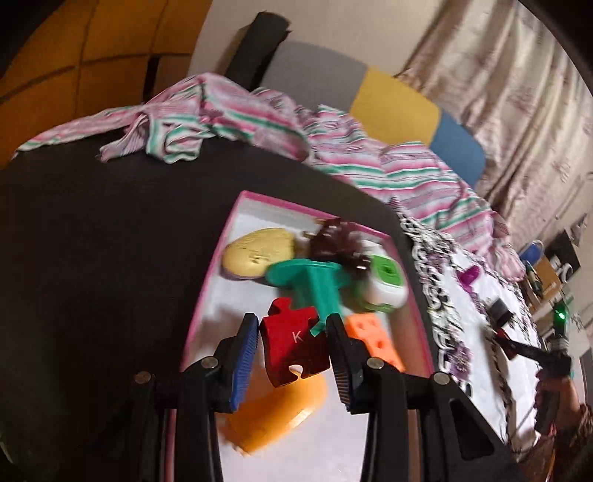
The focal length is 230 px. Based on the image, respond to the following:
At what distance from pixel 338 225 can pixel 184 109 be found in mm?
417

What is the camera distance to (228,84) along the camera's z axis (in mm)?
444

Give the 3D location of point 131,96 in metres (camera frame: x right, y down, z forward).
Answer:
(-0.652, -0.660, 0.569)

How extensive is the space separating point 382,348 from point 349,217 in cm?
22.1

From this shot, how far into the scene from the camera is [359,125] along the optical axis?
67.0 centimetres

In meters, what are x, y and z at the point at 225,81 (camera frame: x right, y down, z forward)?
(-0.172, -0.465, 0.442)

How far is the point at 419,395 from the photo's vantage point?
0.201 ft

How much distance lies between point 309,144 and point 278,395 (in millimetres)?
473

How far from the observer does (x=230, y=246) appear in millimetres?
185

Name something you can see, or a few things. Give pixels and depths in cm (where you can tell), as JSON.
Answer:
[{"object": "pink-rimmed white tray", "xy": [237, 219]}, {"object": "teal peg", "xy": [308, 282], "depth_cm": 17.4}]

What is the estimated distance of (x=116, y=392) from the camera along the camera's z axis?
0.326 feet

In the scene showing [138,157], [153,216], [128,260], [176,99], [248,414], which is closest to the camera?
[248,414]

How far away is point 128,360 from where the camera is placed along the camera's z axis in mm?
118

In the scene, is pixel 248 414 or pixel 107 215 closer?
pixel 248 414

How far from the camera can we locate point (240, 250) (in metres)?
0.182

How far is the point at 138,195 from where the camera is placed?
0.219 m

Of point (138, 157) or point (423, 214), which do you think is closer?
point (138, 157)

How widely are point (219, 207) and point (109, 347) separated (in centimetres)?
19.0
